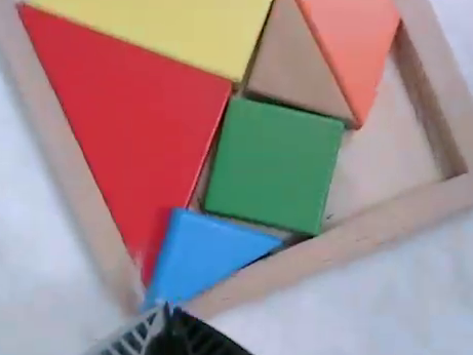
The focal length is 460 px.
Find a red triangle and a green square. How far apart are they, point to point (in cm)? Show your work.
Red triangle: at (126, 125), depth ≈ 13.9 cm
Green square: at (273, 164), depth ≈ 13.8 cm
Gap in the image plane ≈ 4.5 cm
Depth gap = 13.9 − 13.8 = 0.1 cm
Straight-line distance = √(gap in the image plane² + depth gap²) = √(4.5² + 0.1²) = 4.5 cm
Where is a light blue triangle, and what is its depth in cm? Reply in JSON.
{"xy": [203, 255], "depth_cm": 14.0}
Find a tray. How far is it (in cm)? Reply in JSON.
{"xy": [450, 95], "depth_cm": 13.7}
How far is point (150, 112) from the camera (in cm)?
13.8
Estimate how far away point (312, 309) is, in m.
0.149
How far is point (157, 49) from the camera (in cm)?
13.7
